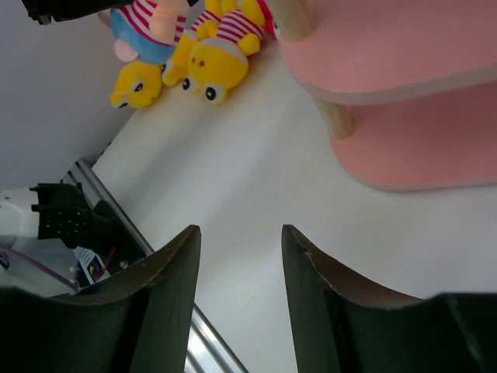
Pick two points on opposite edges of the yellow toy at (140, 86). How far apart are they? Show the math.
Real size ≈ 9.1 cm
Edges: (117, 80), (160, 92)
Apparent size = √((160 − 117)² + (92 − 80)²) = 45 px
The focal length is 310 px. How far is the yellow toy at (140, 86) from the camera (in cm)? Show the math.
Distance = focal length × real size / apparent size = 310 × 9.1 / 45 = 62.7 cm
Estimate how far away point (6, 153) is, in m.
0.662
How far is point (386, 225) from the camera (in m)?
0.345
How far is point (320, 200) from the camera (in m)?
0.397
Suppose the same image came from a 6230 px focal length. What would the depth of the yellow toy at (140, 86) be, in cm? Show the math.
Distance = focal length × real size / apparent size = 6230 × 9.1 / 45 = 1259.8 cm
